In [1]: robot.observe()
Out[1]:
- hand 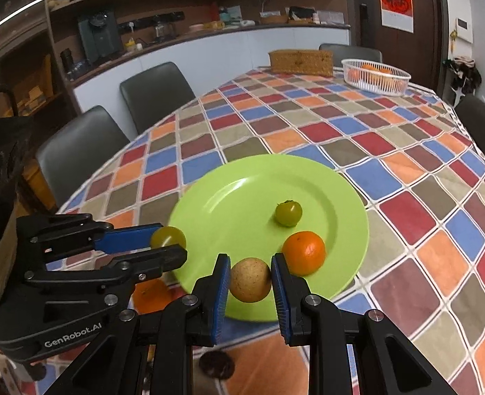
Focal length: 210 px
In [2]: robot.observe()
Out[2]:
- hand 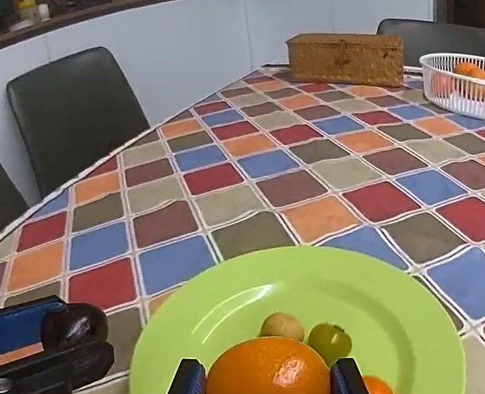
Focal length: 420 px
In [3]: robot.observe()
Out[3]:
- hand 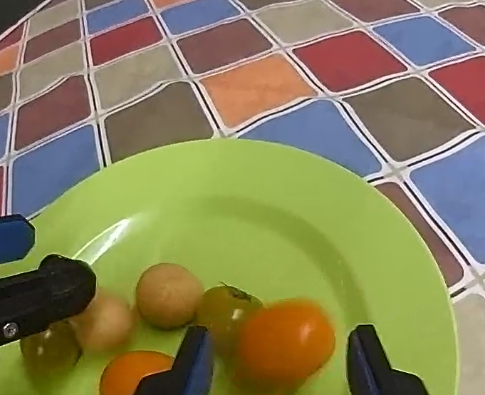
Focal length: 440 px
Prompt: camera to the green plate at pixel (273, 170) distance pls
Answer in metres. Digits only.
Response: 0.221

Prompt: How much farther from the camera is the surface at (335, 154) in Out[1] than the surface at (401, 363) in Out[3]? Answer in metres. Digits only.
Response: 0.161

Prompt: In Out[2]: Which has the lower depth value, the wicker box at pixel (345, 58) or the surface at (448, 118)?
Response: surface at (448, 118)

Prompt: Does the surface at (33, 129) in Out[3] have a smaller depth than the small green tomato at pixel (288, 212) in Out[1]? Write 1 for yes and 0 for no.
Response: 0

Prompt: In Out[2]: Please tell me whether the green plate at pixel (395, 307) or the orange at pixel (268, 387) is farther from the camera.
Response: green plate

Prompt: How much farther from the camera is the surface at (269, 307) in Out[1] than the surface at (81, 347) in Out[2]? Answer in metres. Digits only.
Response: 0.022

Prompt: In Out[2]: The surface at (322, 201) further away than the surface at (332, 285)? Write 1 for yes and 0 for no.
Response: 1

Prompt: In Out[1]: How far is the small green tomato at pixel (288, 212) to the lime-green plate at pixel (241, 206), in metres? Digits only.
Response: 0.066

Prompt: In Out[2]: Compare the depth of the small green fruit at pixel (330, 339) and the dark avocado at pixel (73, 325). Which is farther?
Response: small green fruit

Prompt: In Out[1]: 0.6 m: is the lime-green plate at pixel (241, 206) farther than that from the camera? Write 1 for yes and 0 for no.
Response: 0

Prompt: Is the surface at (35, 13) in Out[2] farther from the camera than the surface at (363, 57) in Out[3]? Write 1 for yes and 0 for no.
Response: 1

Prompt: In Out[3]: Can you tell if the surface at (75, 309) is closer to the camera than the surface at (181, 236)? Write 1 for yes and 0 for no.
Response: 1

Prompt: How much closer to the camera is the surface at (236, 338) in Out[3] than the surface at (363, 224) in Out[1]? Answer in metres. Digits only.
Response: 0.031

